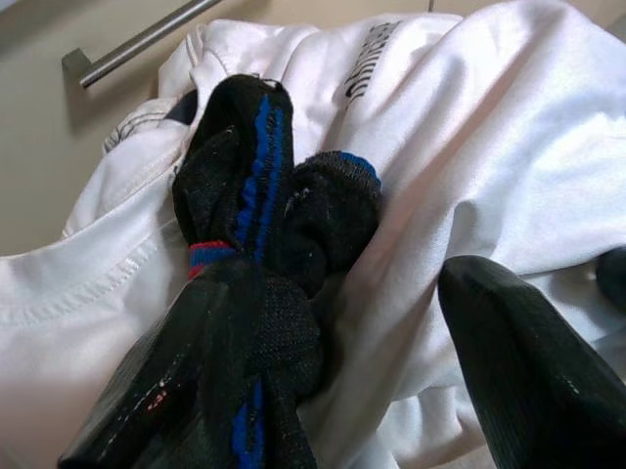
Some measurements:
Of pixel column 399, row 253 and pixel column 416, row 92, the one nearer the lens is pixel column 399, row 253.
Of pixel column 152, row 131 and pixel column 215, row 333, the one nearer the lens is pixel column 215, row 333.
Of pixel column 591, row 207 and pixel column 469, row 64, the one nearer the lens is pixel column 591, row 207.
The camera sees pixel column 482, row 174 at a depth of 11.3 centimetres.
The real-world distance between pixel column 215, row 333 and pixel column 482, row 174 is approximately 8.5 centimetres.
